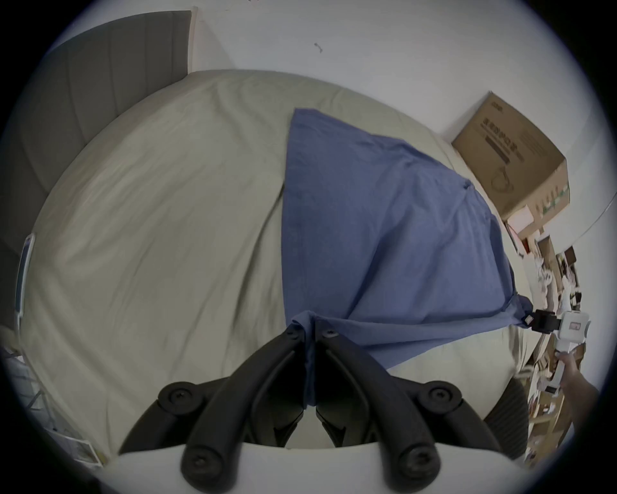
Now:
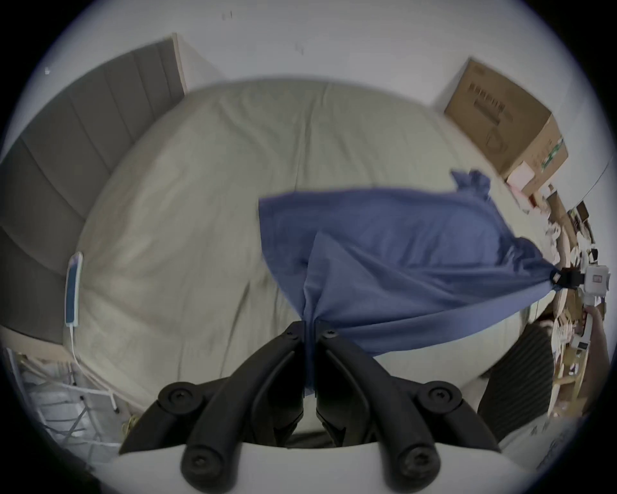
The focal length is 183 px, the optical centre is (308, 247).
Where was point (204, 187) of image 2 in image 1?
[162, 176]
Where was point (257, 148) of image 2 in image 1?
[242, 136]
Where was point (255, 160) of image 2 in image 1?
[235, 150]
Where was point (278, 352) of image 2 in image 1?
on the gripper
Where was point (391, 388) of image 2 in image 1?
on the gripper
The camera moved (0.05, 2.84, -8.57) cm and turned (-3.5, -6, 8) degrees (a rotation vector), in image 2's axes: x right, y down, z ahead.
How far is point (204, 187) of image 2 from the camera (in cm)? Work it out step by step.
Same point in image 1: (162, 176)
Lens distortion: too large to triangulate
Depth by eye ≈ 27.2 cm
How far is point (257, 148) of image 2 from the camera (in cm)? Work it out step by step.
Same point in image 1: (242, 136)
Lens distortion: too large to triangulate
Depth by eye ≈ 32.5 cm
